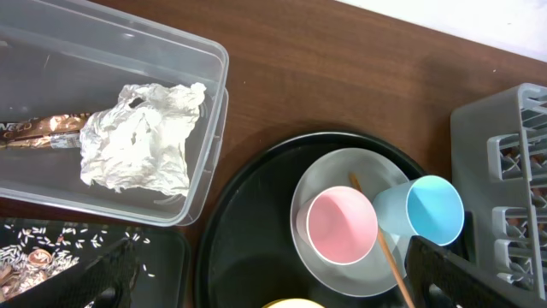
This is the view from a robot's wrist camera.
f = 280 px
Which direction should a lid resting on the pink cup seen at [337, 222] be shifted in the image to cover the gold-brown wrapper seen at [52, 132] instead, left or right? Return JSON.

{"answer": "left"}

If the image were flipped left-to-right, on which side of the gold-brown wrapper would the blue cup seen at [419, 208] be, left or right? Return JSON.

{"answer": "left"}

